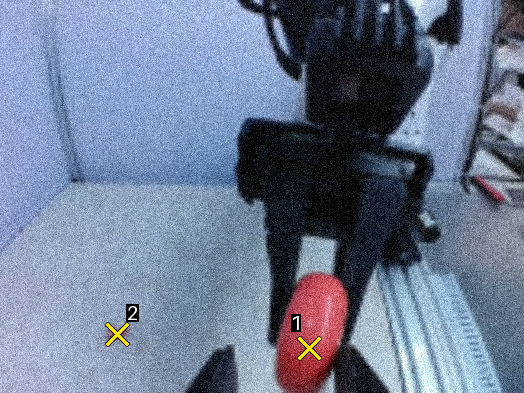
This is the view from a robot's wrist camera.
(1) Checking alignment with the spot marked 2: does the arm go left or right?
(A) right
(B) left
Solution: B
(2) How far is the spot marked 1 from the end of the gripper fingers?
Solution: 0.5 in
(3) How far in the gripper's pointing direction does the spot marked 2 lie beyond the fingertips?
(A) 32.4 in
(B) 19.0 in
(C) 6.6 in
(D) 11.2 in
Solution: C
